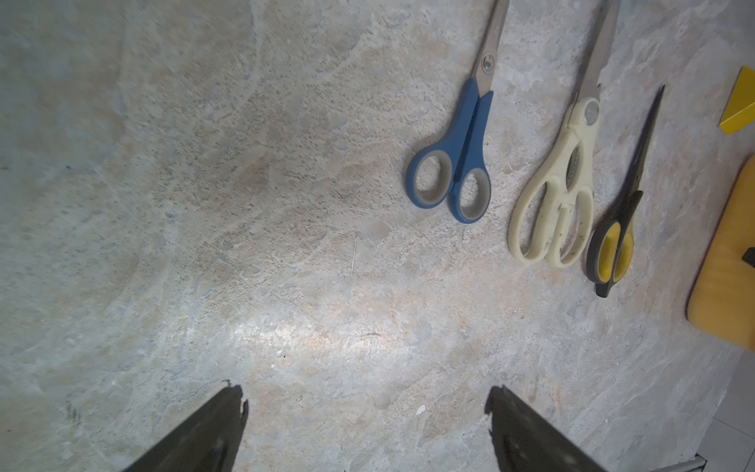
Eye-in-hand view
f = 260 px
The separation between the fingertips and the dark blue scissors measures 137 millimetres.
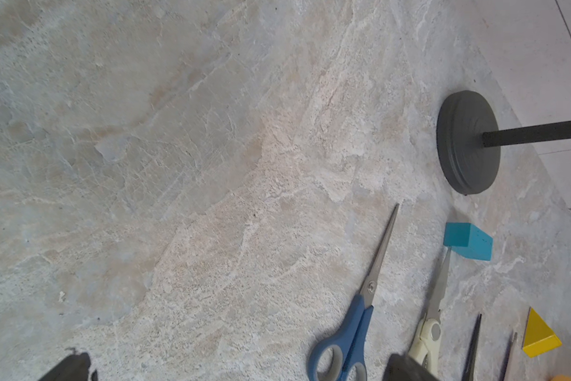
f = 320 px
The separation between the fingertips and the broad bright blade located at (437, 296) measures 306 millimetres.
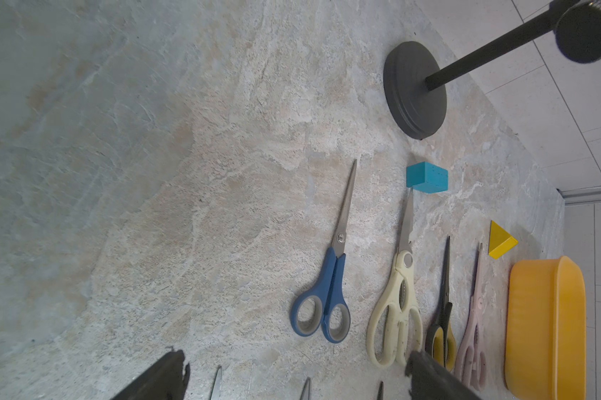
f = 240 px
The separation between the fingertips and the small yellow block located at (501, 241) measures 447 millimetres.
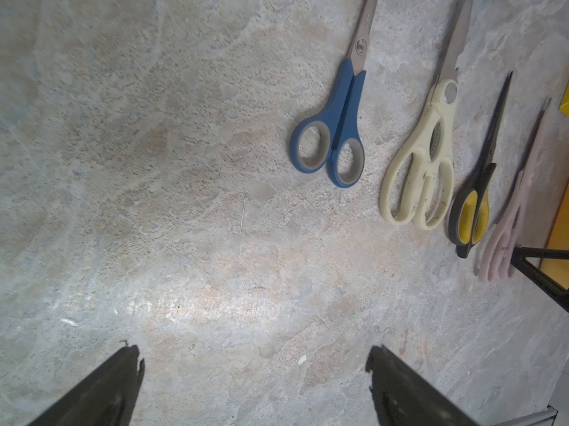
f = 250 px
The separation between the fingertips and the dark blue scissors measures 147 millimetres.
